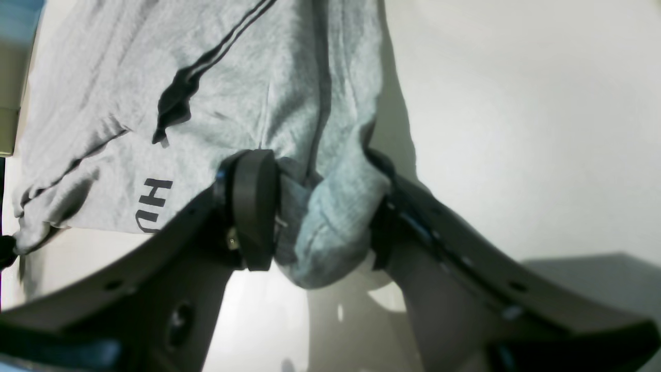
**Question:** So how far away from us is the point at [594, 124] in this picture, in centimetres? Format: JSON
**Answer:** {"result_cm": 8.1}

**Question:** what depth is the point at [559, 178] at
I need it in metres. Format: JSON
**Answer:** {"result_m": 0.084}

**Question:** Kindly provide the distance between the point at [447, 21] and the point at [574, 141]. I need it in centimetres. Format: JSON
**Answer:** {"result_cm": 6.2}

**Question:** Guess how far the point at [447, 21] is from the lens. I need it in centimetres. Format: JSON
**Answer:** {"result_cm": 10.8}

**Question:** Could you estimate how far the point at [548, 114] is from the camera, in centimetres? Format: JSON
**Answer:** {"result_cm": 8.7}

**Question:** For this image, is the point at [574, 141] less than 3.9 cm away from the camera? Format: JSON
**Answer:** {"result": false}

